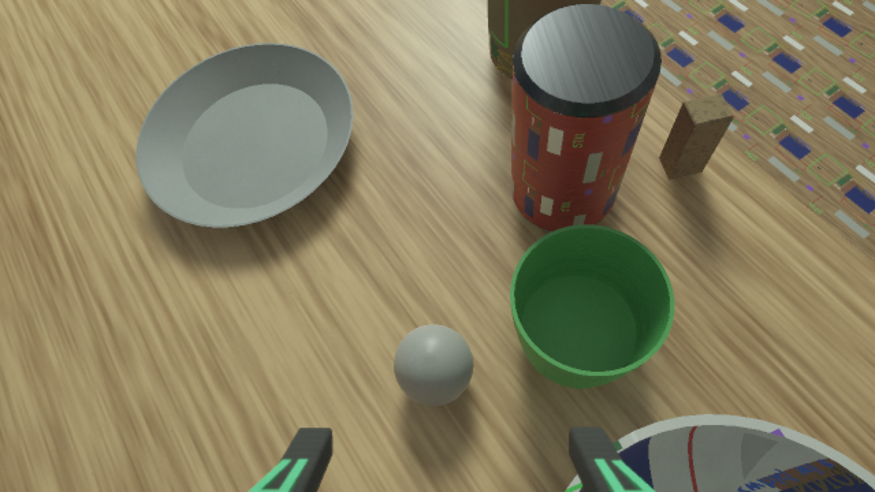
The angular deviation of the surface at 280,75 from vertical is 52 deg.
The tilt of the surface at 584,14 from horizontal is 0 deg.
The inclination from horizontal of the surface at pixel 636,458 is 67 deg.
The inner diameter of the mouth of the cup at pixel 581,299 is 7 cm.
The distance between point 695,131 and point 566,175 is 8 cm.
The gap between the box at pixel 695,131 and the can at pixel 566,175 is 3 cm.
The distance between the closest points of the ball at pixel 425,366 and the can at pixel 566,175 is 9 cm.
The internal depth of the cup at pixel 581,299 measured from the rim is 5 cm.
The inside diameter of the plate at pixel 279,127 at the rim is 15 cm.
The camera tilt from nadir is 26 deg.
